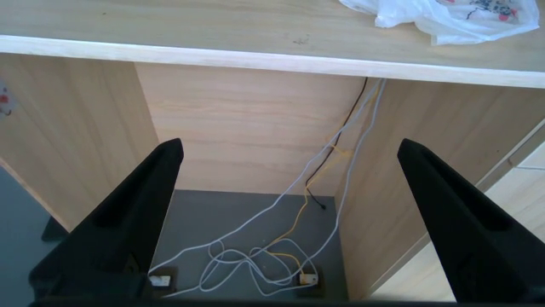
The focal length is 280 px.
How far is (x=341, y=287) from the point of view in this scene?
1075 millimetres

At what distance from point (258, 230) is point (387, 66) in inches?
40.54

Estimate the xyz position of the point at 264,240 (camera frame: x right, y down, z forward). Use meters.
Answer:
(-0.029, 0.335, 1.172)

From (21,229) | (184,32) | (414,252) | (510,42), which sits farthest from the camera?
(21,229)

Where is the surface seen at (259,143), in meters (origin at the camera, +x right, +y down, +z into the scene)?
(-0.046, -0.058, 1.087)

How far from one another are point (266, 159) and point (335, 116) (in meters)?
0.334

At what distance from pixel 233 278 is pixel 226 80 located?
28.48 inches

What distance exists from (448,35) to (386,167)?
0.548 m

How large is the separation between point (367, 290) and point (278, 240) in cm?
40.0

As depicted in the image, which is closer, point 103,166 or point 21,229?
point 103,166

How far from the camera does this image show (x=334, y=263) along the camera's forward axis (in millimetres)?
1124

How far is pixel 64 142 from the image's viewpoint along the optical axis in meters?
0.512

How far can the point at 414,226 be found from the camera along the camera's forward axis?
25.63 inches

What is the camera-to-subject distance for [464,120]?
1.694 ft

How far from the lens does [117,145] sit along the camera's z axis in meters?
0.747

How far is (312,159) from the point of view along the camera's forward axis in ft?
3.760

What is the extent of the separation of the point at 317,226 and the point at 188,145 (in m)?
0.631

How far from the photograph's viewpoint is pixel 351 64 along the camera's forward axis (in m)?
0.248

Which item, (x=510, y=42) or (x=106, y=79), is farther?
(x=106, y=79)

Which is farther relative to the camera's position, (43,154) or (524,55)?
(43,154)

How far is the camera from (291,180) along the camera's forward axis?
1.251m

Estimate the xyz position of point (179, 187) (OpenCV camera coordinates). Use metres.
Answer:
(-0.422, 0.129, 1.297)

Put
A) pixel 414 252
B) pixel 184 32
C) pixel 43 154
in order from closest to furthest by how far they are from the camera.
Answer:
pixel 184 32 < pixel 43 154 < pixel 414 252
